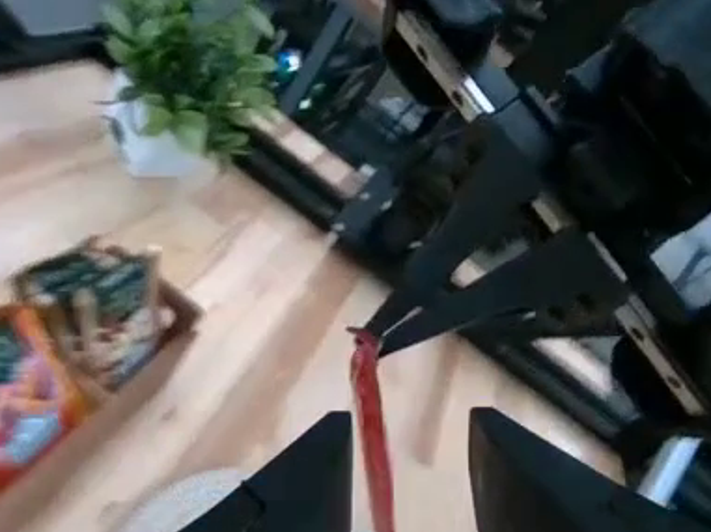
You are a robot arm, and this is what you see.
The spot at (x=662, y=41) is 12 inches above the table.
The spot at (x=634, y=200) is 11 inches above the table.
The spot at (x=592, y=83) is 12 inches above the table.
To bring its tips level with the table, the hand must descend 10 inches.
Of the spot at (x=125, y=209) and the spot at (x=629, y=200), the spot at (x=629, y=200) is higher.
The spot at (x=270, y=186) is 0 inches above the table.
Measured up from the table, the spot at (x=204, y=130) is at 3 inches.
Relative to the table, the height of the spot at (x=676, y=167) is 12 inches.
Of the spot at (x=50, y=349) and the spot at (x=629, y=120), the spot at (x=629, y=120) is higher.
